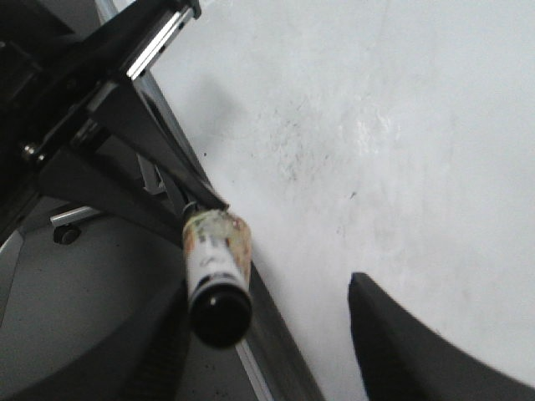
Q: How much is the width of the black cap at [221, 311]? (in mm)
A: Maybe 14 millimetres.
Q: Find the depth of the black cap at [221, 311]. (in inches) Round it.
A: 4 inches.
